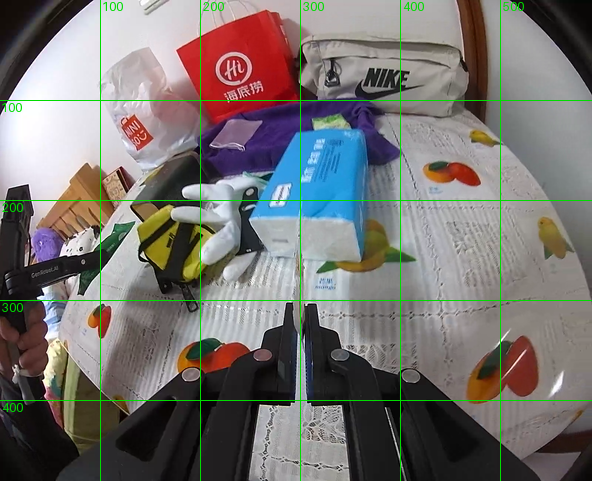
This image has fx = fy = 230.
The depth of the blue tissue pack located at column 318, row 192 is 18 centimeters.
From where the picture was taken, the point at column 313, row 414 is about 13 centimeters away.
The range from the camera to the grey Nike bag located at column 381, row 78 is 32 centimeters.
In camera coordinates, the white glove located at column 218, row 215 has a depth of 24 centimeters.
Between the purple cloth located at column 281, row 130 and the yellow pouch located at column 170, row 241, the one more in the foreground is the yellow pouch.
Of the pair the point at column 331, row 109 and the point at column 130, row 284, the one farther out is the point at column 331, row 109.
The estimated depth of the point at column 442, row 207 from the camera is 21 centimeters.
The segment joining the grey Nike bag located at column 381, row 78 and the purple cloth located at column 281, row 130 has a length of 23 centimeters.
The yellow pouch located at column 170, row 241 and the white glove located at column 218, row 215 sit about 6 centimeters from each other.
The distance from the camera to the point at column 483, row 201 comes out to 20 centimeters.
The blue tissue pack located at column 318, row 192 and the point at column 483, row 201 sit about 20 centimeters from each other.
